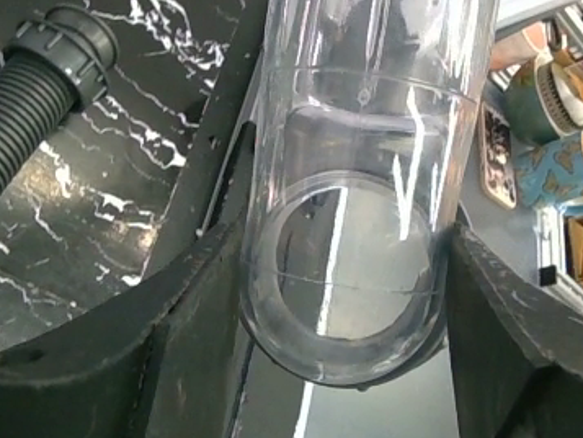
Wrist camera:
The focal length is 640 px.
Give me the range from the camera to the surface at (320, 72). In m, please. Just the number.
0.124
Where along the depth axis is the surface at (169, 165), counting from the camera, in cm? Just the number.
50.1
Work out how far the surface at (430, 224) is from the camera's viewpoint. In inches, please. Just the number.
5.1
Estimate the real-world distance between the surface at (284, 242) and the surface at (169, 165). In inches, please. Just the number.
15.2
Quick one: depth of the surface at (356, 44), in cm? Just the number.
12.1
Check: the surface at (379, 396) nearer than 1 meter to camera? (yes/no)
yes
